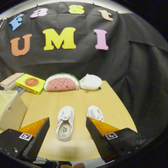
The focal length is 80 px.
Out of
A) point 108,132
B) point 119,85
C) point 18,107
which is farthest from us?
point 119,85

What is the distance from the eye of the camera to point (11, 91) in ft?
0.887

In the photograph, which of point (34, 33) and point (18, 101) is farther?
point (34, 33)

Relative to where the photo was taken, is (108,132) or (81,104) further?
(81,104)

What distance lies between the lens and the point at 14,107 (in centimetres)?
24.6

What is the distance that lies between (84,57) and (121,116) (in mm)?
728

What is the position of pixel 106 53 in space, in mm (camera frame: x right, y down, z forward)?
(283, -411, 795)

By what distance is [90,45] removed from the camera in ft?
2.360

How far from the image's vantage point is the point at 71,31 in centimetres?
59.8

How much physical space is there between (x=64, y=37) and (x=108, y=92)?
29.62 inches

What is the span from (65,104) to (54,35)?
2.528ft

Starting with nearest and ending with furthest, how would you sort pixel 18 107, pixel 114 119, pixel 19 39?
pixel 18 107
pixel 114 119
pixel 19 39

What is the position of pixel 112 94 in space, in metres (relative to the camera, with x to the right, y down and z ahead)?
(0.256, 0.097, 0.614)

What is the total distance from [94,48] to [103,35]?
23.8cm

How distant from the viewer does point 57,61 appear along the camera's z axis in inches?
29.20

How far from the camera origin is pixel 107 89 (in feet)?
2.242

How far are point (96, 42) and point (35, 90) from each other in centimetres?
83.7

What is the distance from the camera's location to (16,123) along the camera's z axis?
8.43 inches

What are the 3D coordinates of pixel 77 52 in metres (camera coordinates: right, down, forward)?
(-0.053, -0.382, 0.741)

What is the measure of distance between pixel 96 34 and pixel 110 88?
2.238 ft

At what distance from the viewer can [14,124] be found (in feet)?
0.640

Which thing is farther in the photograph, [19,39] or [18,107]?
[19,39]

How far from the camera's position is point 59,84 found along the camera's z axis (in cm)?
56.4
